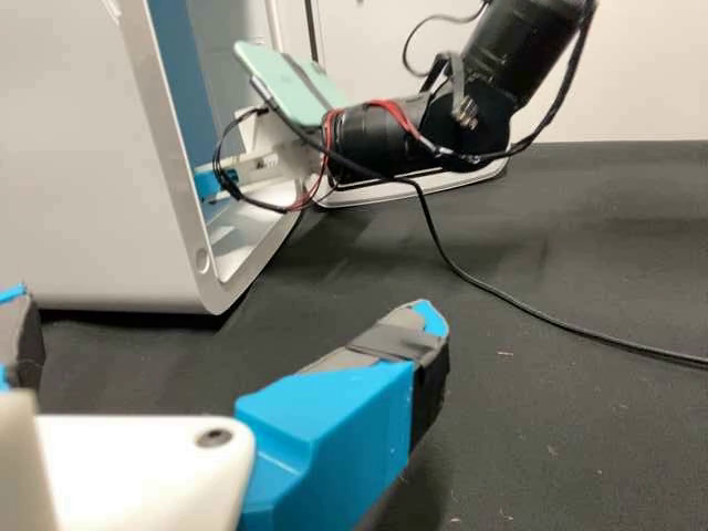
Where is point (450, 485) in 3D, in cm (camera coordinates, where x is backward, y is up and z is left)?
(-23.3, -10.2, -4.6)

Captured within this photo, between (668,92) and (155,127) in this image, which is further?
(668,92)

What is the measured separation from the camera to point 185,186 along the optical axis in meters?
0.32

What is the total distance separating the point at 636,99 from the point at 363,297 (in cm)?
50.0

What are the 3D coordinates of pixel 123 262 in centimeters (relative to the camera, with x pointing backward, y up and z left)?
(-34.4, 0.3, 15.7)

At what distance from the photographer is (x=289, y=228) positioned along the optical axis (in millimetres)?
531

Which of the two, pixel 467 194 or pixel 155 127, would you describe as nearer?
pixel 155 127

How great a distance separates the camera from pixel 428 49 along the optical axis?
21.33 inches

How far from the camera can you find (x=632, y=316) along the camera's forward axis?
1.094 feet

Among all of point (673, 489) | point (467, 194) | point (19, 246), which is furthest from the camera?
point (467, 194)

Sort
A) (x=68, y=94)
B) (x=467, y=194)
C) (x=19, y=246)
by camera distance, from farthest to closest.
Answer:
(x=467, y=194)
(x=19, y=246)
(x=68, y=94)

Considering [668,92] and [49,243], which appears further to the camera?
[668,92]

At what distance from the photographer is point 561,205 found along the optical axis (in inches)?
20.40

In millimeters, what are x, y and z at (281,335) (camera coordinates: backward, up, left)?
(-358, -50, 51)

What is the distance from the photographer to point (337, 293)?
40.5 cm

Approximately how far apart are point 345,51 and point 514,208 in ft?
0.79

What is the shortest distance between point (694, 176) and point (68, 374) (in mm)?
624

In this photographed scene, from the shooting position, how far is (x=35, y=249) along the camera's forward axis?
0.35 m

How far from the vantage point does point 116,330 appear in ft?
1.27

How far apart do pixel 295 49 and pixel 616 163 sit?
1.327ft

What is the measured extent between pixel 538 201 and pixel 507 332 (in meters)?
0.25

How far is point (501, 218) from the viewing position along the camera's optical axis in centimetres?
50.4

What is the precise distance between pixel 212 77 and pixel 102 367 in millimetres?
310
